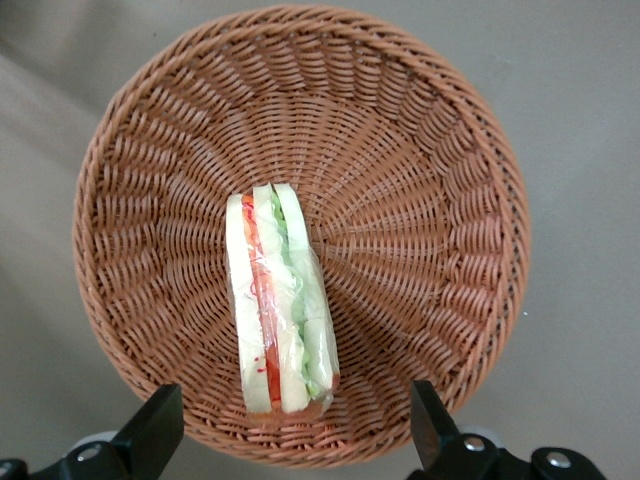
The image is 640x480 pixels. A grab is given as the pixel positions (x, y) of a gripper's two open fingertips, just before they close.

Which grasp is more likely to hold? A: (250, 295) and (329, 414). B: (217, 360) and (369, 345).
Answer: B

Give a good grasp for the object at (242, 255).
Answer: [[224, 326], [346, 307]]

